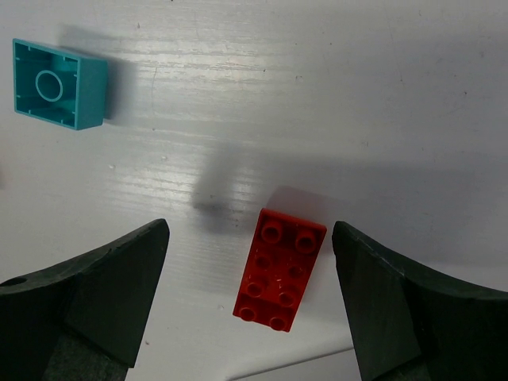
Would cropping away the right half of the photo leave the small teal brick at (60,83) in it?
yes
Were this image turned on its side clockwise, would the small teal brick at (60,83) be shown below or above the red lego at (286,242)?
above
